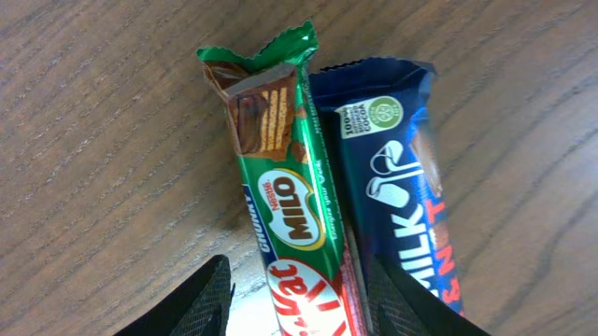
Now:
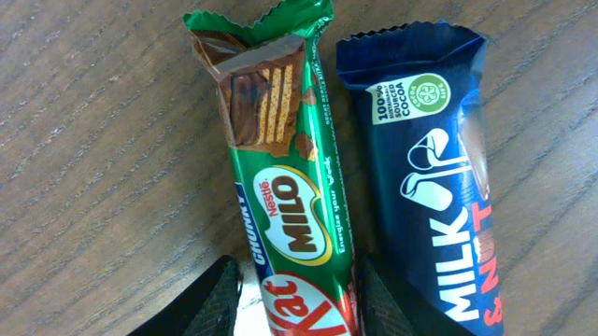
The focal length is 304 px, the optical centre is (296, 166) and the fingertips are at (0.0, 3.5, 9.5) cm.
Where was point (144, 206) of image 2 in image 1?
[160, 206]
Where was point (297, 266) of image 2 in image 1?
[296, 251]
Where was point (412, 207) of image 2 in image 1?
[377, 205]
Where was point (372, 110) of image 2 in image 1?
[340, 127]
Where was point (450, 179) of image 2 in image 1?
[407, 181]
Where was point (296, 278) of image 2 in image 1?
[296, 262]
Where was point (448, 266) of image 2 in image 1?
[409, 253]
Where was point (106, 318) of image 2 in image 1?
[125, 305]
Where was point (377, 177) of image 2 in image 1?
[348, 181]
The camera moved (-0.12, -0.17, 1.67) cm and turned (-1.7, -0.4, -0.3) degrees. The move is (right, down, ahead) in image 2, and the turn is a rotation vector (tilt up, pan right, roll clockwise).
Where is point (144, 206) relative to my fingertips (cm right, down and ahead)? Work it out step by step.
Same point in image 1: (160, 206)
Lens distortion: small
Without the rotation = (160, 206) rotated by (1.7, 0.4, 0.3) degrees = (163, 196)
Disparity in x = 163 - 144 = 19 px
Pixels from centre = 163 - 296 = -133 px
Depth = (focal length * move right - pixels from centre * move ahead) / disparity = (304 * (-0.12) - (-133) * 1.67) / 19 = (-36.48 - (-222.11)) / 19 = 185.63 / 19 = 9.8 cm
Right of the camera = (x - centre x) * depth / focal length = (144 - 296) * 9.8 / 304 = -4.9 cm
Down from the camera = (y - centre y) * depth / focal length = (206 - 166) * 9.8 / 304 = 1.3 cm
From the fingertips = (right, down, depth) - fingertips = (-4.9, 1.3, 9.8) - (0.0, 3.5, 9.5) = (-4.9, -2.2, 0.3) cm
If I closed now, would that point be between the fingertips? no
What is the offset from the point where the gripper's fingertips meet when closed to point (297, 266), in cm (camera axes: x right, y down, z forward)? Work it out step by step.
Same point in image 1: (296, 251)
Lens distortion: small
Without the rotation = (296, 251) rotated by (1.7, 0.4, 0.3) degrees = (298, 241)
Disparity in y = 241 - 266 = -25 px
Pixels from centre = 241 - 166 = 75 px
Depth = (focal length * move down - pixels from centre * move ahead) / disparity = (304 * (-0.17) - 75 * 1.67) / (-25) = (-51.68 - 125.25) / (-25) = -176.93 / (-25) = 7.1 cm
Right of the camera = (x - centre x) * depth / focal length = (297 - 296) * 7.1 / 304 = 0.0 cm
Down from the camera = (y - centre y) * depth / focal length = (266 - 166) * 7.1 / 304 = 2.3 cm
From the fingertips = (right, down, depth) - fingertips = (0.0, 2.3, 7.1) - (0.0, 3.5, 9.5) = (0.0, -1.2, -2.4) cm
If I closed now, would that point be between the fingertips? no
